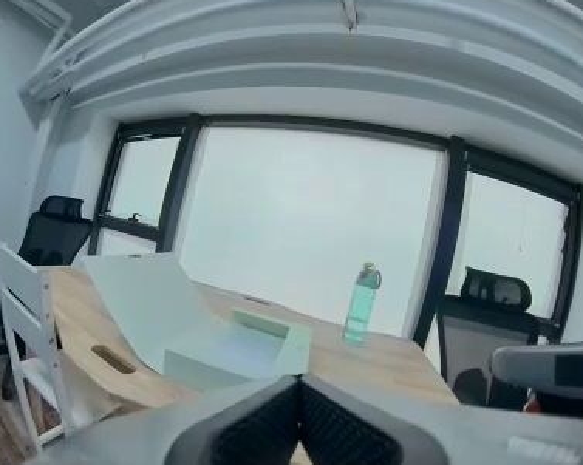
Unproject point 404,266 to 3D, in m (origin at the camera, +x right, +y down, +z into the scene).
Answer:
(0.598, 0.173, 1.152)

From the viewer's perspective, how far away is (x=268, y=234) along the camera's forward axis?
1366 millimetres

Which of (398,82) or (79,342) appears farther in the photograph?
(398,82)

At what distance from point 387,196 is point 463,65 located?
767 mm

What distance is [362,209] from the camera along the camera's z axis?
4.074ft

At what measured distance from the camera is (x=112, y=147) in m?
1.744

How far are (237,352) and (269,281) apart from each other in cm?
87.0

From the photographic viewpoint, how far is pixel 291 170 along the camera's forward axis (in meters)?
1.375

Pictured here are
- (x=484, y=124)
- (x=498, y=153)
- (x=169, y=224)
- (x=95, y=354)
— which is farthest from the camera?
(x=169, y=224)

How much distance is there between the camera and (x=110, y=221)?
1.694m

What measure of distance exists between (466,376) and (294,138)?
4.865 feet

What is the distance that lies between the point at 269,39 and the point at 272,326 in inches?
52.14

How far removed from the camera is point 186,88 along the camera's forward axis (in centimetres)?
126.2

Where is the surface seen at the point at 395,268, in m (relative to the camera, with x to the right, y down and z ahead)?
(0.550, 0.183, 1.164)

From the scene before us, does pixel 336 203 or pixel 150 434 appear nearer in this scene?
pixel 150 434

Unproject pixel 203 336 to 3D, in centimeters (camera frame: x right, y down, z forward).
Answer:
(-21.3, 24.7, 50.5)

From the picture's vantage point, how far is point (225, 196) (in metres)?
1.473

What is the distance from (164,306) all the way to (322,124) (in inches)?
48.87

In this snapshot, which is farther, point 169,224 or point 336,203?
point 169,224

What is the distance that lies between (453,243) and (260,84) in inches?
50.10

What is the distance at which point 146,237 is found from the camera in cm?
155.9

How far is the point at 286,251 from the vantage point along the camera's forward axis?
1.325 metres

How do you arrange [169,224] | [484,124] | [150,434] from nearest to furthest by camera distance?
[150,434], [484,124], [169,224]
